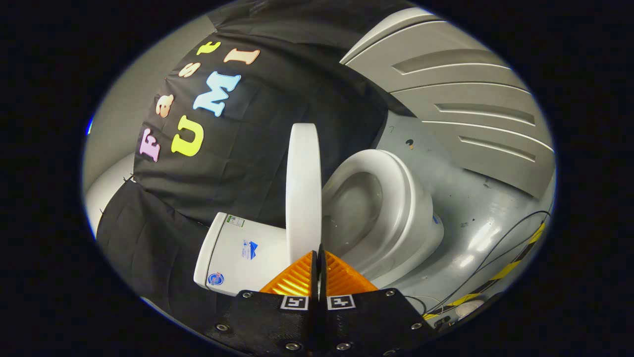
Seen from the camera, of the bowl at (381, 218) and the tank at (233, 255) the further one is the tank.
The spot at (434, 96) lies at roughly 6.8in from the camera.
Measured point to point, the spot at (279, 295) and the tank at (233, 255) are 16.7in apart.
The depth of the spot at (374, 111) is 40.1in.
